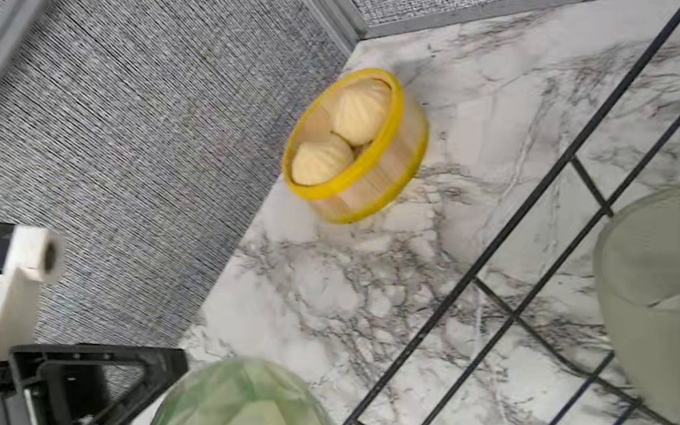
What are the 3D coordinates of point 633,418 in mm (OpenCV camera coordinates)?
(176, 121, 312)

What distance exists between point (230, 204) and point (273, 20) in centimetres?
27.3

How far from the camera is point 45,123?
548 mm

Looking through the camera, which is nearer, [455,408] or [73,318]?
[455,408]

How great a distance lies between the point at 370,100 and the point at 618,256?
1.179 feet

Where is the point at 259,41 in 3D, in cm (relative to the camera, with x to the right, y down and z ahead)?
(-13.1, -24.4, 73.2)

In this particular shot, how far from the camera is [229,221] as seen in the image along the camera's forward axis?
2.451 feet

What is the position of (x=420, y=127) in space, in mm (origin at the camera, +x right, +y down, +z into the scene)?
(81, -84, 545)

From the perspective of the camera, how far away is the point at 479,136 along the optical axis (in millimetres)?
514

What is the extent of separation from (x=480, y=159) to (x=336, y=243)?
17.1 centimetres

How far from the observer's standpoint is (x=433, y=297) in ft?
1.446

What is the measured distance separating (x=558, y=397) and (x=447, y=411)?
0.255 ft

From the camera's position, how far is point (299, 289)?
54.9 cm

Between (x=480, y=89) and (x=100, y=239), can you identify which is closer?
(x=480, y=89)

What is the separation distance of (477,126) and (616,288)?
0.320 meters

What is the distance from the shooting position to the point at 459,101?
55.8 centimetres

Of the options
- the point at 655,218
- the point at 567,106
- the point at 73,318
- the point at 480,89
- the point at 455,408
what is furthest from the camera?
the point at 73,318

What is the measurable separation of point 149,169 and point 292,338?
0.328 metres

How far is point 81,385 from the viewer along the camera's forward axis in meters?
0.231

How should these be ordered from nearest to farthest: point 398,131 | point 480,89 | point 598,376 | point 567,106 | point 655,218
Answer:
point 655,218, point 598,376, point 567,106, point 398,131, point 480,89

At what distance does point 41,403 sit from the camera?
203 millimetres

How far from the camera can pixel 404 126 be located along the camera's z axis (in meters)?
0.522

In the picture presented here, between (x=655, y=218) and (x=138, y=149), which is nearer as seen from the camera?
(x=655, y=218)
